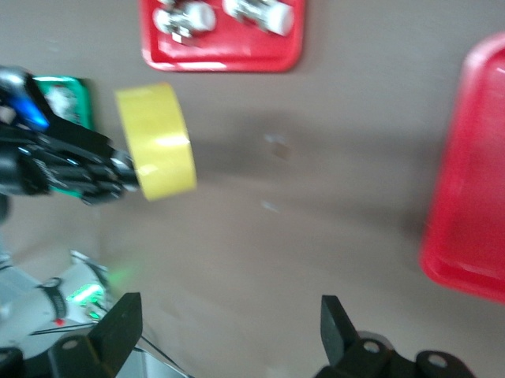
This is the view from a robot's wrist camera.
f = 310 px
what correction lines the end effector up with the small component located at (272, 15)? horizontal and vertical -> 4.0 cm to the right, then 28.0 cm up
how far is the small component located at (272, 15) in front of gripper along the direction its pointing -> about 31.1 cm
